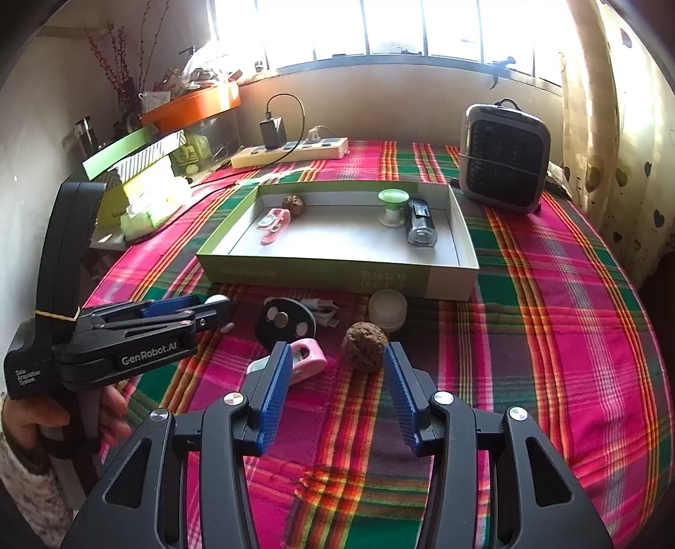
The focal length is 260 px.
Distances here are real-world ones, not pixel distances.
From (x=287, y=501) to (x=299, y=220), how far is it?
0.276 metres

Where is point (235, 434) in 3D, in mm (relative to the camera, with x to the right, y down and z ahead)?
(-30, 44, 63)

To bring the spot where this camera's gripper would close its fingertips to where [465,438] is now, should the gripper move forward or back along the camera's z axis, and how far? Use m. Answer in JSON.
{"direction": "back", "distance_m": 0.072}

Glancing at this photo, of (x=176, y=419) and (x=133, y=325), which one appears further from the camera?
(x=133, y=325)

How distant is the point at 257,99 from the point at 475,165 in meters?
0.614

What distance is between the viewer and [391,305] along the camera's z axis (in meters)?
0.177

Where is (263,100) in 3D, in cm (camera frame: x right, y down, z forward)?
(-19.8, -50.3, 56.6)

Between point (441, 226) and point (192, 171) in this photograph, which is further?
point (192, 171)

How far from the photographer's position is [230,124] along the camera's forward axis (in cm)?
58.5

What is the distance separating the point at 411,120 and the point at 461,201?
1.202 ft

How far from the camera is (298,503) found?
10.5 centimetres

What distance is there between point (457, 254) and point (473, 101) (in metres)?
0.494

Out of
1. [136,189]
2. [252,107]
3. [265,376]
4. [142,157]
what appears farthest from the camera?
[252,107]

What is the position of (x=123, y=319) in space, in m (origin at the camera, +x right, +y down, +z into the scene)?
(-0.164, 0.028, 0.151)

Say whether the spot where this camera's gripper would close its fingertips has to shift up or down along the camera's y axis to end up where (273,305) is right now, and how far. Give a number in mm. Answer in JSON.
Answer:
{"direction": "up", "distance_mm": 20}

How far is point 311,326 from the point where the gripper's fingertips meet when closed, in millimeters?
47

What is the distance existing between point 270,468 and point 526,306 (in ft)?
0.743

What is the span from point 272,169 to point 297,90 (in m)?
0.289

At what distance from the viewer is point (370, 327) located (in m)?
0.154

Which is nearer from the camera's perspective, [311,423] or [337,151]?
[311,423]

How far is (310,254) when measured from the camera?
252 mm

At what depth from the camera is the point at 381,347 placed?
5.84 inches

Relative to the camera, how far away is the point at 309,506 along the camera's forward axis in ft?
0.340

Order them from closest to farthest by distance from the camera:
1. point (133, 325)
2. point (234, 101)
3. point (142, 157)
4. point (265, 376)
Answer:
1. point (265, 376)
2. point (133, 325)
3. point (142, 157)
4. point (234, 101)

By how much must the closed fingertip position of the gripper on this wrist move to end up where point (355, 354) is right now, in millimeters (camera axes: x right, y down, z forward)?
(11, 6, 23)

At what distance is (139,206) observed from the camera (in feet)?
1.071

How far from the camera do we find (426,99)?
474mm
